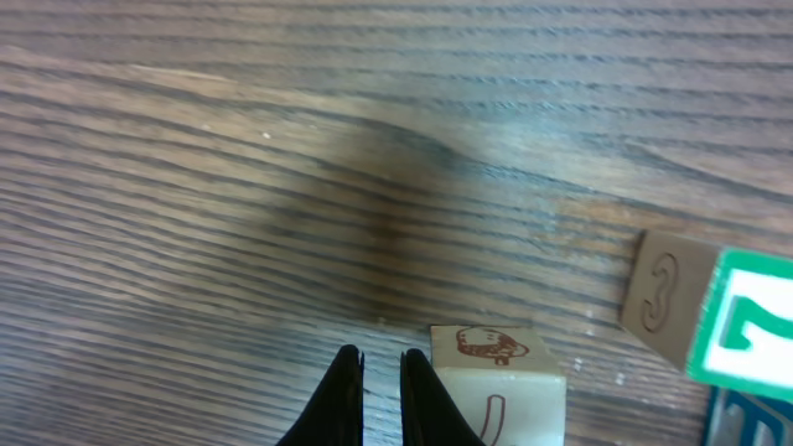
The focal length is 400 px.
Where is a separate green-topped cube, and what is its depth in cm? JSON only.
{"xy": [709, 302], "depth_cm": 8.3}
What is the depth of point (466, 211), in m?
0.116
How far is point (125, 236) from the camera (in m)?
0.125
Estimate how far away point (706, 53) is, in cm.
10.8
